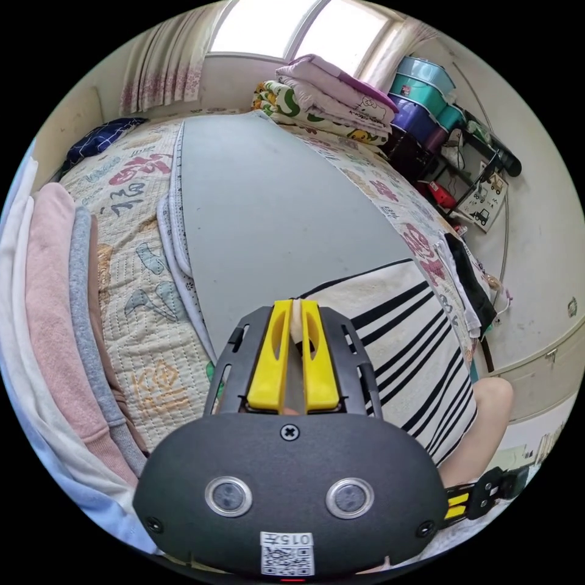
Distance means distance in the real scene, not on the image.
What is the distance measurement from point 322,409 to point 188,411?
182 millimetres

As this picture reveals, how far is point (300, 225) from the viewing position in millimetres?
297

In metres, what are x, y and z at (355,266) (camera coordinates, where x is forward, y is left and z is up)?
(0.291, -0.111, 0.057)

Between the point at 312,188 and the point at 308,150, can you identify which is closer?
the point at 312,188

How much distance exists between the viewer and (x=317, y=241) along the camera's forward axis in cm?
29.2

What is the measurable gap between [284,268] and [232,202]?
0.565 feet

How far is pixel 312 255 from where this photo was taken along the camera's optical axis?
27.3cm

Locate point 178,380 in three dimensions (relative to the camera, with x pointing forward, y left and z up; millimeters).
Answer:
(161, 136, -97)

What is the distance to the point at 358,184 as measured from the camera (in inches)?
20.71

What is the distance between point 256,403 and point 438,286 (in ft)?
1.943

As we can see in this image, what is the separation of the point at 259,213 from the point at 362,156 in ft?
3.493

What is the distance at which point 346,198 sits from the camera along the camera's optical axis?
1.338 ft

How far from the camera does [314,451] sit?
0.040m

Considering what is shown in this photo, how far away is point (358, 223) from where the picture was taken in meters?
0.365

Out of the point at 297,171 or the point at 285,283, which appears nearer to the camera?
the point at 285,283

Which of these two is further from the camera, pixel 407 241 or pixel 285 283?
pixel 407 241

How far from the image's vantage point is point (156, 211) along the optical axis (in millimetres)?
247

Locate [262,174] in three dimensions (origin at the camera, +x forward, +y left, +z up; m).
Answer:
(0.350, 0.076, 0.302)

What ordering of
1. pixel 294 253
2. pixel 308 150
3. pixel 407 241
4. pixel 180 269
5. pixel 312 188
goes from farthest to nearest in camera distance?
pixel 308 150 → pixel 407 241 → pixel 312 188 → pixel 294 253 → pixel 180 269

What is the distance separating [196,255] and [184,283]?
1.70 inches

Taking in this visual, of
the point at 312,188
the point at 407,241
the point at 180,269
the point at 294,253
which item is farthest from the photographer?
the point at 407,241

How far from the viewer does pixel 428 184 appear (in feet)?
4.328
